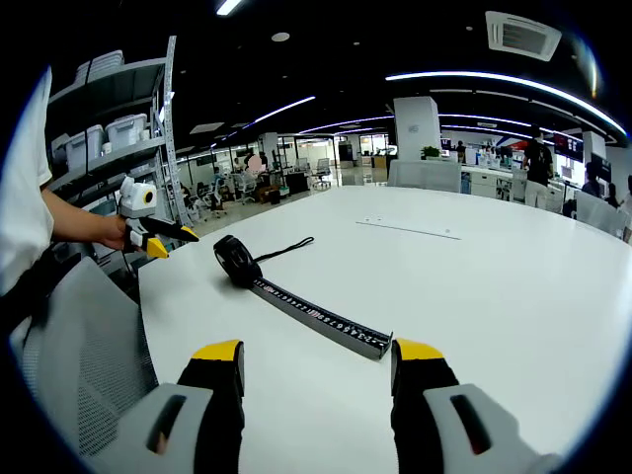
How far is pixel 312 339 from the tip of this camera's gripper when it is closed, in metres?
0.119

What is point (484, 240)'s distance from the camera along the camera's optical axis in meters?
0.390

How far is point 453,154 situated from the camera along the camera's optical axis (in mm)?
4117

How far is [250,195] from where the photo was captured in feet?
15.776

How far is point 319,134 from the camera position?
5049mm

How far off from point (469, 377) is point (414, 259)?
0.256m

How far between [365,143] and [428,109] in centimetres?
195.7

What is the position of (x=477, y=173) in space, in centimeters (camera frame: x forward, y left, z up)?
(228.6, -230.7, 102.7)

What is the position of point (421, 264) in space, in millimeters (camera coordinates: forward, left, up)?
(349, -185, -38)

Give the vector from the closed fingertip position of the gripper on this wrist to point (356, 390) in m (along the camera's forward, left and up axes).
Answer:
(0.035, -0.031, -0.078)

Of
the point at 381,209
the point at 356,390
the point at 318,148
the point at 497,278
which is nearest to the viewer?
the point at 356,390

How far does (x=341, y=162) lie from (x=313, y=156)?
29.92 inches

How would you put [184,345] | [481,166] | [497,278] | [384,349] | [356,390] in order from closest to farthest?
[356,390] < [384,349] < [184,345] < [497,278] < [481,166]

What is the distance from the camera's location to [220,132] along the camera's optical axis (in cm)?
476.5

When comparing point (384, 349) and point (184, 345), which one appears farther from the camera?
point (184, 345)

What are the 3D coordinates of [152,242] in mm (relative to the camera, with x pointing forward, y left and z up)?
(276, 289, 2)

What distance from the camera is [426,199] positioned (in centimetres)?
76.7

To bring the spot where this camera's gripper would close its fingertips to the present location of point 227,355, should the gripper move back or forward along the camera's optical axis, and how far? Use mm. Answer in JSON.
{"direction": "back", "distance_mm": 44}

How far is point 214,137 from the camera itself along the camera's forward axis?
4.756 meters

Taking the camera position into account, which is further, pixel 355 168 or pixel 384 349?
pixel 355 168

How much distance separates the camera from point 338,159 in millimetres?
5077

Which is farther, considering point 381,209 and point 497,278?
point 381,209

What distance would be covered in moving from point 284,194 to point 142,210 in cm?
437.6

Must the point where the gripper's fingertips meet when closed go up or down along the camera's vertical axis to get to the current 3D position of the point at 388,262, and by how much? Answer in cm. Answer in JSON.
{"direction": "up", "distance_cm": 2.7}

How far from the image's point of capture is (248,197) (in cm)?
481.3

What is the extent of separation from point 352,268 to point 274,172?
479.9 centimetres

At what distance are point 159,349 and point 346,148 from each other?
543.8 cm
